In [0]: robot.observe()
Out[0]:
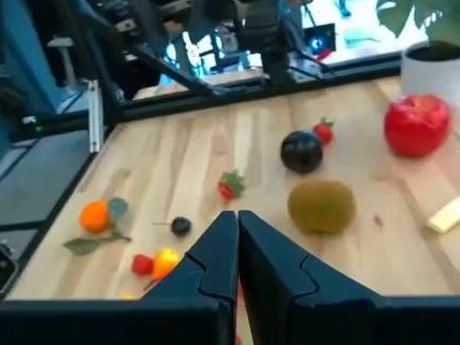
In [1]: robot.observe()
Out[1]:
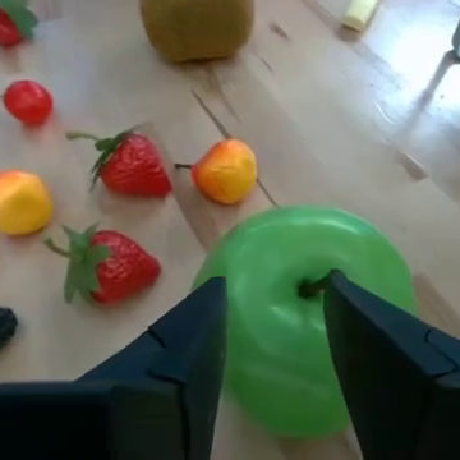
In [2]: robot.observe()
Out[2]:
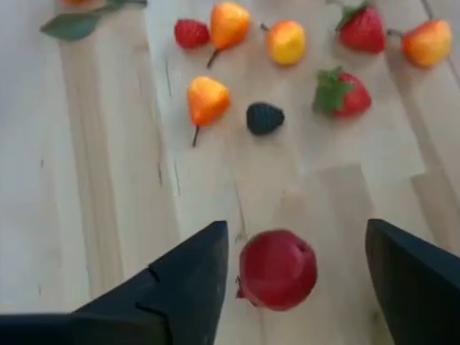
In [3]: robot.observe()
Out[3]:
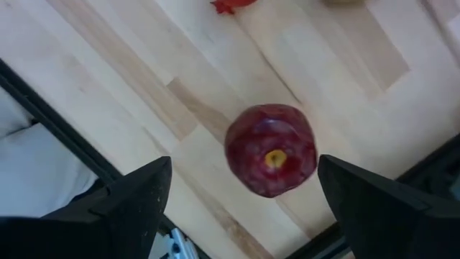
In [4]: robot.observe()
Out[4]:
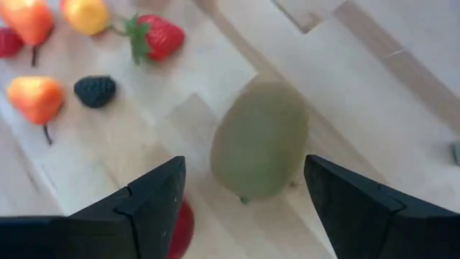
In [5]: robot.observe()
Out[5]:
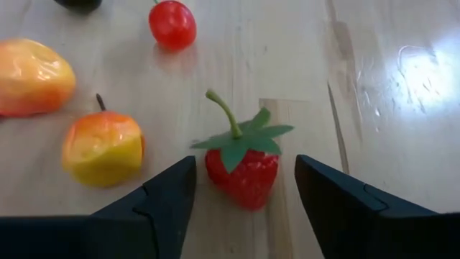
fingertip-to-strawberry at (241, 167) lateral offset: 0.6 cm to the left
